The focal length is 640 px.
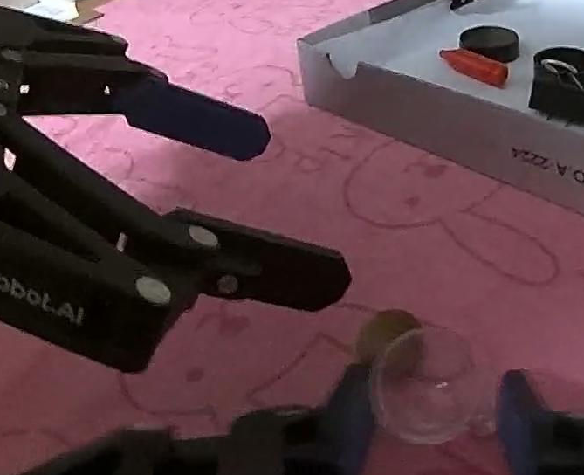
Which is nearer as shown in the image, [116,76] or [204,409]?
[204,409]

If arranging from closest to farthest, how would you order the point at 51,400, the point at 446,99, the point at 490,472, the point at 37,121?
the point at 490,472, the point at 51,400, the point at 446,99, the point at 37,121

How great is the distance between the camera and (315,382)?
7.45 inches

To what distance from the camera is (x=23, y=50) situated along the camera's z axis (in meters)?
0.194

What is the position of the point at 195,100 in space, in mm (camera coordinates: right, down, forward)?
(-35, -48, 226)

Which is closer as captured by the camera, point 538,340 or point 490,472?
point 490,472

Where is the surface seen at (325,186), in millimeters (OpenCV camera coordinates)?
(14, -21, 270)

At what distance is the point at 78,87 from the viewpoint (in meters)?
0.205

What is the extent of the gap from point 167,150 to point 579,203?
19.6 cm

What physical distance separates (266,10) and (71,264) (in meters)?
0.394

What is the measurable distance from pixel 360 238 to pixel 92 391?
0.110 meters

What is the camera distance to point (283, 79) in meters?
0.363

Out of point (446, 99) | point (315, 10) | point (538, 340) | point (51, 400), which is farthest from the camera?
point (315, 10)

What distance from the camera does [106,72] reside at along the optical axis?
20.9 centimetres

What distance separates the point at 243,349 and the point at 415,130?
0.125 meters

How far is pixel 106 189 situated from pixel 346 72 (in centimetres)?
17.4

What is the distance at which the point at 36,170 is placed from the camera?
144mm

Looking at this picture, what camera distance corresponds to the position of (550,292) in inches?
7.76

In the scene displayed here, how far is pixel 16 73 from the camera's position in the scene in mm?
176

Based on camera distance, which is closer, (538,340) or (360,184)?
(538,340)

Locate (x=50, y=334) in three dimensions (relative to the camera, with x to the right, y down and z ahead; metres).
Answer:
(-0.048, 0.019, 0.121)

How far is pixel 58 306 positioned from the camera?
119 millimetres

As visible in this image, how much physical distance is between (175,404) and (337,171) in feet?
0.417
